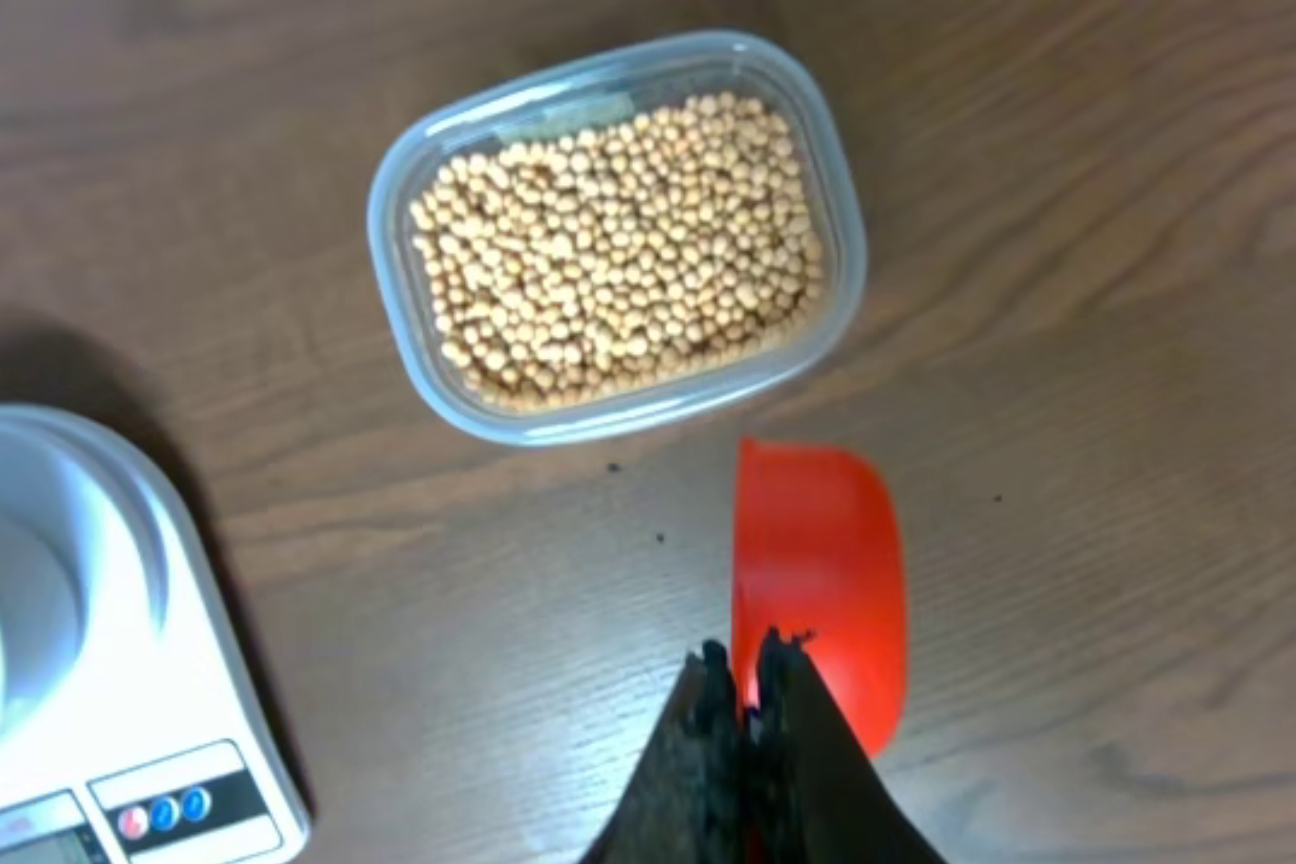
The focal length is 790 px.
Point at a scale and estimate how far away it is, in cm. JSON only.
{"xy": [121, 775], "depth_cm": 32.6}
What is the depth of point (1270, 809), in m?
0.336
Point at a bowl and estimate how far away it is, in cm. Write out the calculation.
Location: (638, 80)
Edge pixels: (386, 312), (849, 173)
Apparent size = sqrt((849 - 386)^2 + (312 - 173)^2) = 483 px
Real size ≈ 15.9 cm
Depth = focal length * real size / apparent size = 790 * 15.9 / 483 = 26.0 cm
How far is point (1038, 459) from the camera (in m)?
0.329
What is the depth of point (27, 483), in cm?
30.0
